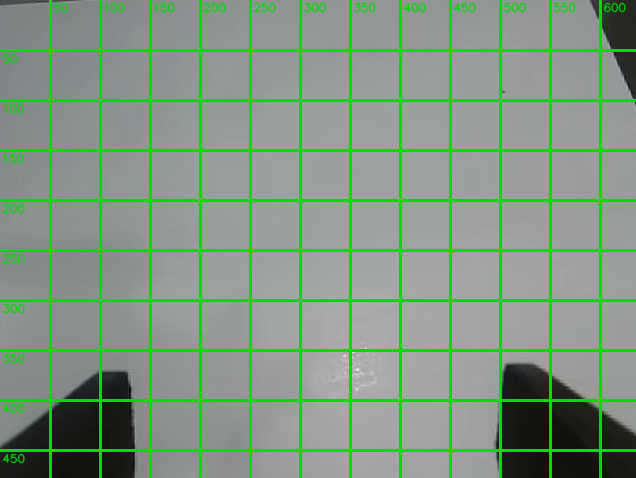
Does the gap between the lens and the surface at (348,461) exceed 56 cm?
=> No
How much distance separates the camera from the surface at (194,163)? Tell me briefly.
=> That's 52.2 cm.
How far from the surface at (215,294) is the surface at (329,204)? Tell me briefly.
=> roughly 9.5 cm
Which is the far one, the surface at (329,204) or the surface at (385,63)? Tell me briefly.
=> The surface at (385,63) is farther.
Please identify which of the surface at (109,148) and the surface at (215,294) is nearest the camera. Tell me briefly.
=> The surface at (215,294) is closer to the camera.
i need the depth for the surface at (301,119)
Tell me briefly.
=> Depth: 54.8 cm.
